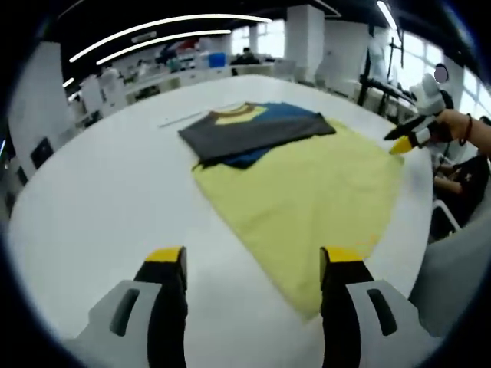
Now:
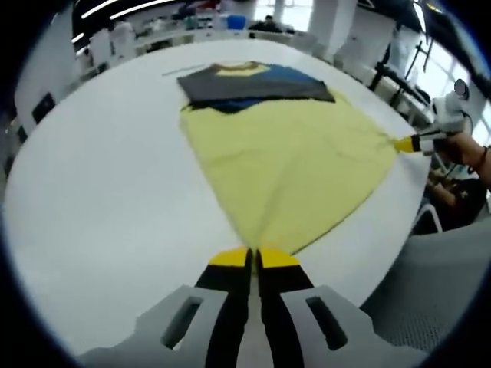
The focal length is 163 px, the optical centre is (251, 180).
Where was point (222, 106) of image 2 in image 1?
[234, 161]
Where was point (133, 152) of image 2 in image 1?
[151, 222]
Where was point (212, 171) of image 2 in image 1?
[245, 237]
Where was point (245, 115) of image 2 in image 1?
[259, 167]
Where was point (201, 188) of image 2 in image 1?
[239, 257]
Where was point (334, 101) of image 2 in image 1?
[335, 132]
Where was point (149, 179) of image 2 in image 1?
hidden
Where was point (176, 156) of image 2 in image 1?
[201, 224]
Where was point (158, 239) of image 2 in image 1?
[206, 312]
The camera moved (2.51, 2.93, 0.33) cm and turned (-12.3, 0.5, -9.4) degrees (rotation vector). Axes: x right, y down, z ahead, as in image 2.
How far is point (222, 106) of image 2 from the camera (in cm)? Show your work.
Match in image 1: (234, 161)
Lens distortion: too large to triangulate
Depth ≈ 22.1 cm
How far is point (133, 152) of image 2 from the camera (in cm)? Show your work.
Match in image 1: (151, 222)
Lens distortion: too large to triangulate
Depth ≈ 16.5 cm
